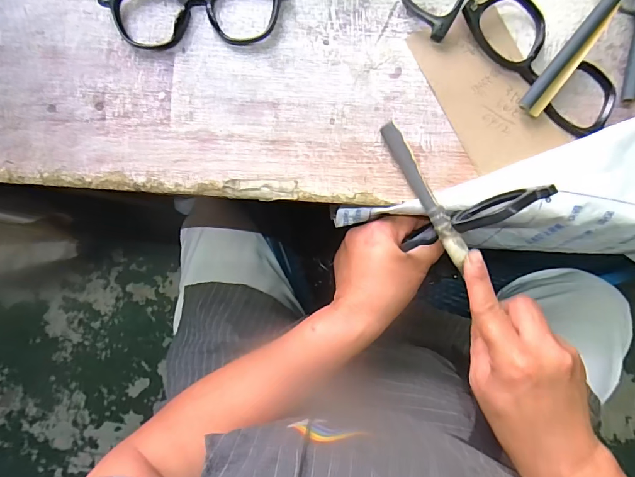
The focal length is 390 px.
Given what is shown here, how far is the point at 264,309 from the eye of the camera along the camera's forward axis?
461 mm

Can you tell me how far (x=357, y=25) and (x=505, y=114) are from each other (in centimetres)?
13.2

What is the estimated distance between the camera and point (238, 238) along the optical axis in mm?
541

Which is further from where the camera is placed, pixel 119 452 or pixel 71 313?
pixel 71 313

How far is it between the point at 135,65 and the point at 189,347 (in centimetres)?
29.2

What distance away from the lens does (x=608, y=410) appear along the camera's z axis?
102.6 cm

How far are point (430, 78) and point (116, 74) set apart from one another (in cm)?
24.3

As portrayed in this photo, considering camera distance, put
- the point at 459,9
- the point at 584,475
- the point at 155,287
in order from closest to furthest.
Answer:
the point at 584,475 < the point at 459,9 < the point at 155,287

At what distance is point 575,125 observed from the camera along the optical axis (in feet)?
0.977

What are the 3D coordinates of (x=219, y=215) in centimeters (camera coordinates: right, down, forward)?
(-14.0, -3.3, 56.3)

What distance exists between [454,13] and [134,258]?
3.198 feet

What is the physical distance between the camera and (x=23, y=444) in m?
1.026

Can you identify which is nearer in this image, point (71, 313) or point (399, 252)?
point (399, 252)

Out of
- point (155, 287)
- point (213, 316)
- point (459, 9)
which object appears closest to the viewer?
point (459, 9)

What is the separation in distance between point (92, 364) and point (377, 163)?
1.048 meters

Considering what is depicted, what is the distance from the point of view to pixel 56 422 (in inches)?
40.60

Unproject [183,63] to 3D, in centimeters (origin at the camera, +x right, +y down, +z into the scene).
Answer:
(-10.4, -13.6, 30.5)

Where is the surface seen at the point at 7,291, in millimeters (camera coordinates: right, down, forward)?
(-774, 131, 974)

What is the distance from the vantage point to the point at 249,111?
11.90 inches

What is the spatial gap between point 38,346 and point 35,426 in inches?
8.30

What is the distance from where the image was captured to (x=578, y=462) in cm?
24.0

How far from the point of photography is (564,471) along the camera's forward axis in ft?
0.780
